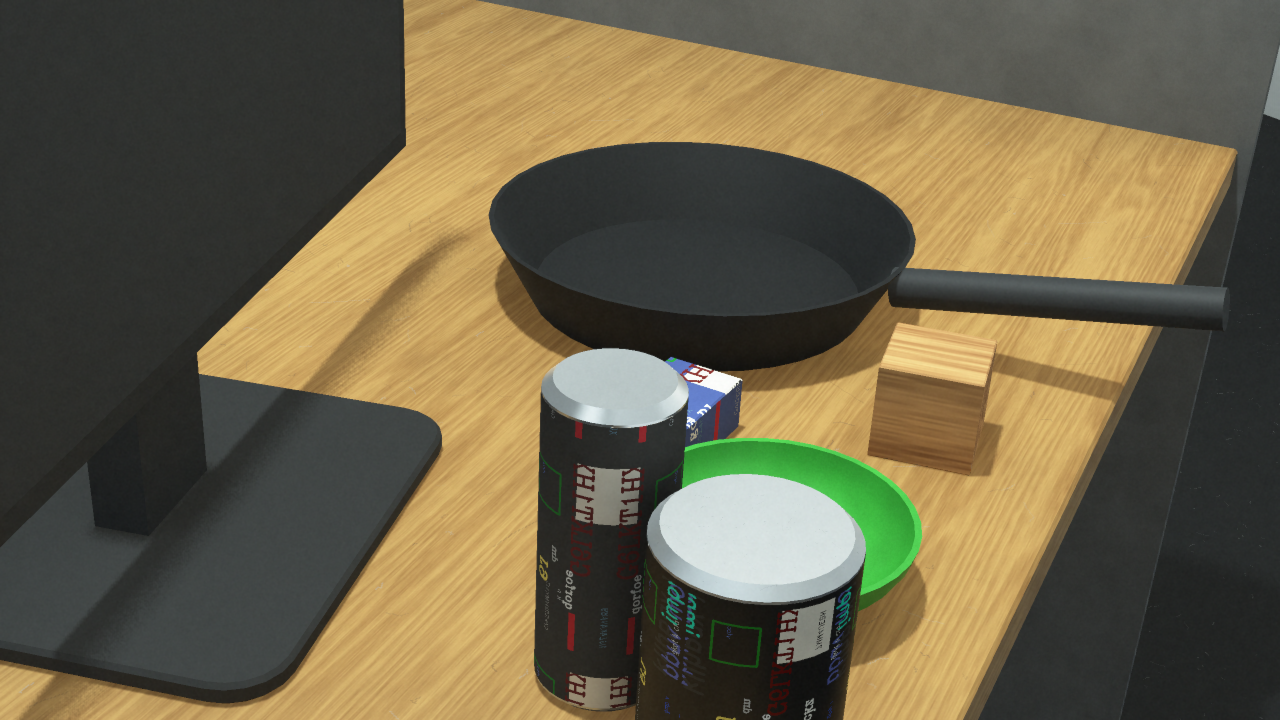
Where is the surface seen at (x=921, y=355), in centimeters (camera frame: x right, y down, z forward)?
(13.5, -0.2, 81.6)

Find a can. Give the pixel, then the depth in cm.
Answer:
(600, 516), 60.5 cm

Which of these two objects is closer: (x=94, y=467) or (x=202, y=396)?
(x=94, y=467)

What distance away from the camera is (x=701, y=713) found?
568mm

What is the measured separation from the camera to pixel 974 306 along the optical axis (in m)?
0.893

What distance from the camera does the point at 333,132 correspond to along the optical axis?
82.9cm

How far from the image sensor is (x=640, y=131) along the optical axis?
120.2 centimetres

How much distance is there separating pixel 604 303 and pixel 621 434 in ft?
0.925

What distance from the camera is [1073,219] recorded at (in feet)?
3.611

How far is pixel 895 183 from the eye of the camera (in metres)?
1.140

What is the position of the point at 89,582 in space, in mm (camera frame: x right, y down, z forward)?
(-224, 90, 691)

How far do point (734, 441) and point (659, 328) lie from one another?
115mm

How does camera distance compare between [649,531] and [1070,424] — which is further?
[1070,424]

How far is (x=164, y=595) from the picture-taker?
2.251 feet

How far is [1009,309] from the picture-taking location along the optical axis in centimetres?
88.5

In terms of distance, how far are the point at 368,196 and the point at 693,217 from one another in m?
0.206

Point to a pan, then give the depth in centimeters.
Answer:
(758, 258), 101.4 centimeters
